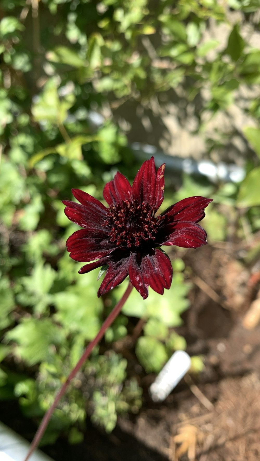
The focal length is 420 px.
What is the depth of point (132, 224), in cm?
13.9
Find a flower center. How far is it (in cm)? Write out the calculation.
Pixel: (132, 224)
Endpoints: (104, 222), (157, 226)
Size in pixels = √((157 − 104)² + (226 − 222)²) = 53 px
Real size ≈ 1.8 cm
Depth = focal length × real size / size in pixels = 420 × 1.8 / 53 = 14.3 cm
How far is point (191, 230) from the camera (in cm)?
12.9
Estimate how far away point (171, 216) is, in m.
0.140
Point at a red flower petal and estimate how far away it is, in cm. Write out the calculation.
Pixel: (145, 184)
Endpoints: (141, 204), (151, 156)
Size in pixels = √((151 − 141)² + (204 − 156)²) = 49 px
Real size ≈ 1.7 cm
Depth = focal length × real size / size in pixels = 420 × 1.7 / 49 = 14.6 cm
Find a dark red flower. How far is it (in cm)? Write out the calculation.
Pixel: (134, 230)
Endpoints: (67, 246), (204, 213)
Size in pixels = √((204 − 67)² + (246 − 213)²) = 141 px
Real size ≈ 4.7 cm
Depth = focal length × real size / size in pixels = 420 × 4.7 / 141 = 14.0 cm
